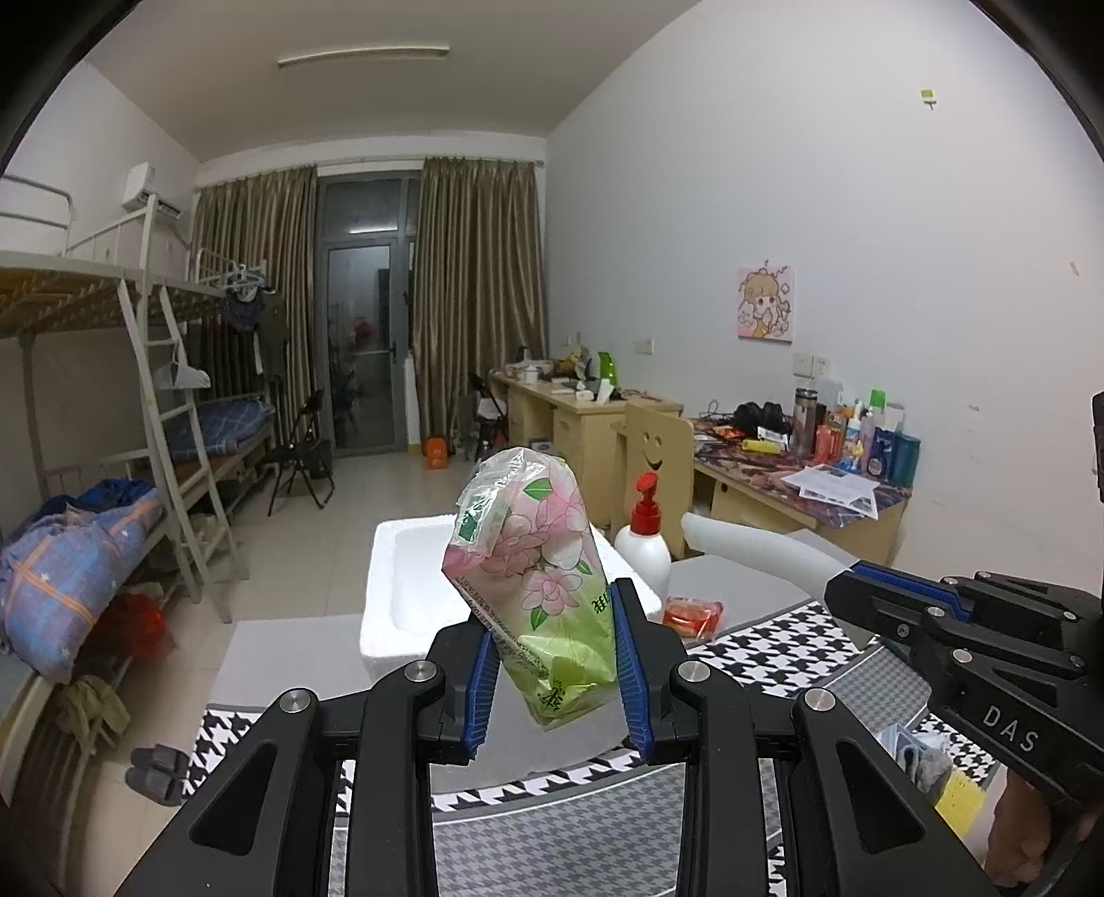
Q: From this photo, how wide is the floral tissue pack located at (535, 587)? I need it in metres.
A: About 0.034 metres
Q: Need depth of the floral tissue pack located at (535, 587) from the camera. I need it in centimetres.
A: About 10.2 centimetres
